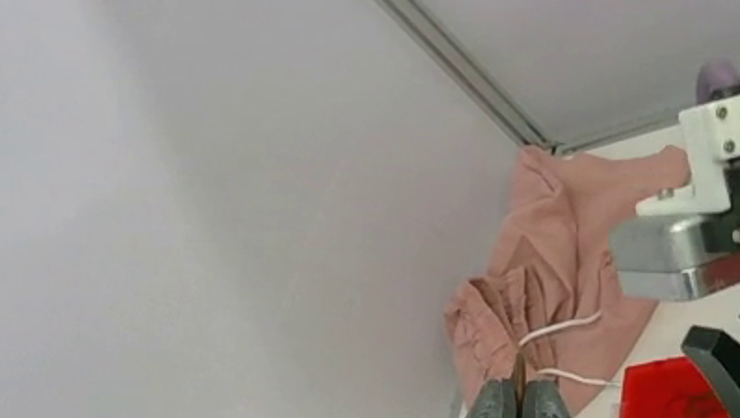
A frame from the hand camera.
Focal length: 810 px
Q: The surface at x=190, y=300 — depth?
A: Around 76.5 cm.
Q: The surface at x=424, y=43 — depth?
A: Around 103.3 cm.
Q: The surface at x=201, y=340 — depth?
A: Around 76.1 cm.
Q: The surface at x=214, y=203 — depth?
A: Around 80.3 cm.
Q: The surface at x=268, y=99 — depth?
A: Around 87.0 cm.
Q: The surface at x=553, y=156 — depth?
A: Around 102.7 cm.
